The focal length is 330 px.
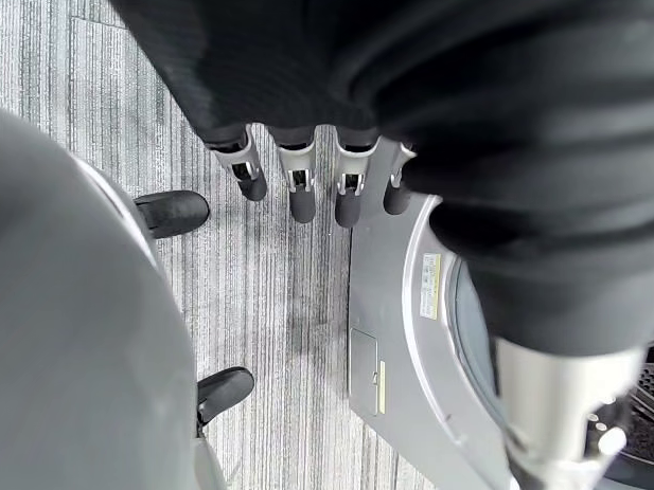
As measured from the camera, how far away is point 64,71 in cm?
47.9

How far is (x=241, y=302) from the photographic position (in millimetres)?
584

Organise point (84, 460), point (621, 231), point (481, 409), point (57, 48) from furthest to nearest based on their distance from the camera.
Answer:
point (57, 48), point (481, 409), point (84, 460), point (621, 231)

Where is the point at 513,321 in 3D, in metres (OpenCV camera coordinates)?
(0.046, 0.019, 0.080)

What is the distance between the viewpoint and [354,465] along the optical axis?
0.696 meters

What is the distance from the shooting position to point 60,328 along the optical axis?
0.114 meters

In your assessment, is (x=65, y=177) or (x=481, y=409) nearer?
(x=65, y=177)

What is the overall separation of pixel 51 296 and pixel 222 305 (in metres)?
0.470

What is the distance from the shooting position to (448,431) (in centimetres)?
41.5

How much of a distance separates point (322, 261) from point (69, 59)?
18.88 inches

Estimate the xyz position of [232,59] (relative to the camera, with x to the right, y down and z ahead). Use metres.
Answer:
(-0.021, -0.041, 0.076)

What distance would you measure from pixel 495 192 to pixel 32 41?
642 millimetres

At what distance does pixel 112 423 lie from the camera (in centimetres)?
11.1

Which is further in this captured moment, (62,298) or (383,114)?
(62,298)

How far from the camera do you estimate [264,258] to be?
593mm

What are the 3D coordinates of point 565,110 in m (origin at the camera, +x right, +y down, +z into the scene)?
(0.037, -0.021, 0.052)

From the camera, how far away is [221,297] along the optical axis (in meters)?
0.572

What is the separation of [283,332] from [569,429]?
22.23 inches

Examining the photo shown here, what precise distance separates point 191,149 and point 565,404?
0.569 meters

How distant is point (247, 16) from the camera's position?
0.065 metres

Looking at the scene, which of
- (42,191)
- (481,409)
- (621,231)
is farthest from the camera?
(481,409)

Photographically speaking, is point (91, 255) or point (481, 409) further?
point (481, 409)

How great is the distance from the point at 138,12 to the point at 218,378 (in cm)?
60.4
